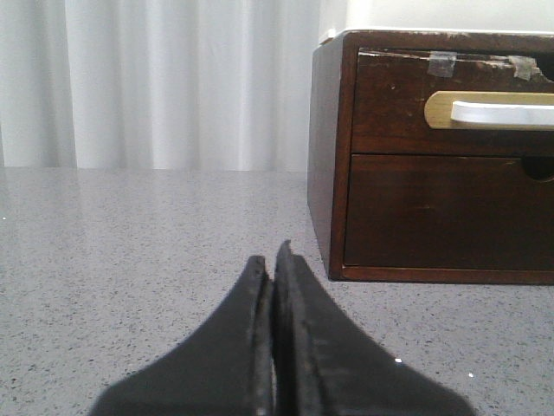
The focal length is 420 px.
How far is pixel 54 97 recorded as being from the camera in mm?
781

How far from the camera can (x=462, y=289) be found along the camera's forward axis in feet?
1.218

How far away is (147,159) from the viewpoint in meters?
0.807

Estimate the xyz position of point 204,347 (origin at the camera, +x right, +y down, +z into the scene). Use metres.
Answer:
(-0.011, 0.024, 0.065)

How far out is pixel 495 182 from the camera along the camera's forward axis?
0.357 m

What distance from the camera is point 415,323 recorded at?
1.052ft

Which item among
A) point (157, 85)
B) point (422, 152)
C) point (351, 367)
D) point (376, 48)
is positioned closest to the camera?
point (351, 367)

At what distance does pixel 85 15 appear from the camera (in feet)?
2.381

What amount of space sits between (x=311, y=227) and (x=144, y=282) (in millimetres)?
216

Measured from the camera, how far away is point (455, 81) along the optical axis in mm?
335

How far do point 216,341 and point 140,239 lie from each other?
1.402 ft

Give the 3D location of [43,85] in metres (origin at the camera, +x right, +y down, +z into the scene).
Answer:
(-0.423, -0.187, 0.773)

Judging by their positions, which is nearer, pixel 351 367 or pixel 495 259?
pixel 351 367

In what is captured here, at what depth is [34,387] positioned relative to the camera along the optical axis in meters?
0.249

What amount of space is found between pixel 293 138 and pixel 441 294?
488 mm

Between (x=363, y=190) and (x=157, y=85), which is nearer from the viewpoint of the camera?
(x=363, y=190)

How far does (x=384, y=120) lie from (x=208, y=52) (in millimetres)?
492

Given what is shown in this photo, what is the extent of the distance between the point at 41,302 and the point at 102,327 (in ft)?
0.222

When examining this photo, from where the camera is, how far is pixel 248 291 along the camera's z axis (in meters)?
0.091

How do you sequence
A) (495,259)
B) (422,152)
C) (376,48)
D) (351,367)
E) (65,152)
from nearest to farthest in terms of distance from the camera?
(351,367)
(376,48)
(422,152)
(495,259)
(65,152)

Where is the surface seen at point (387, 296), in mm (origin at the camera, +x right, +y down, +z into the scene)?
(92, 91, 358)

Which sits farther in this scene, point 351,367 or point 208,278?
point 208,278

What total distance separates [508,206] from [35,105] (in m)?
0.782
